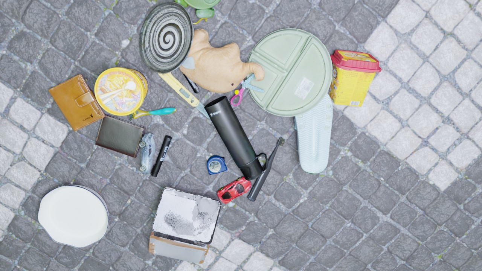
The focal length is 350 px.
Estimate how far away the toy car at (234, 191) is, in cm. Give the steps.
Edge pixels: (218, 198), (249, 181)
Real size parallel to the image plane: about 10.6 cm
Size in pixels = sqrt((249 - 218)^2 + (198 - 181)^2) = 35 px
Depth = focal length * real size / size in pixels = 350 * 10.6 / 35 = 106.0 cm
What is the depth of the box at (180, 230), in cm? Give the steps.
Edge pixels: (192, 193), (175, 258)
Real size parallel to the image plane: about 19.9 cm
Size in pixels = sqrt((192 - 175)^2 + (258 - 193)^2) = 67 px
Depth = focal length * real size / size in pixels = 350 * 19.9 / 67 = 104.0 cm
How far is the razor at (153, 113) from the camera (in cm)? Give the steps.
Edge pixels: (130, 115), (175, 108)
Real size parallel to the image plane: about 12.6 cm
Size in pixels = sqrt((175 - 130)^2 + (115 - 108)^2) = 46 px
Depth = focal length * real size / size in pixels = 350 * 12.6 / 46 = 95.9 cm
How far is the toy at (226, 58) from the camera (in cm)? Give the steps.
Edge pixels: (190, 46), (264, 78)
Real size parallel to the image plane: about 20.6 cm
Size in pixels = sqrt((264 - 190)^2 + (78 - 46)^2) = 81 px
Depth = focal length * real size / size in pixels = 350 * 20.6 / 81 = 89.0 cm
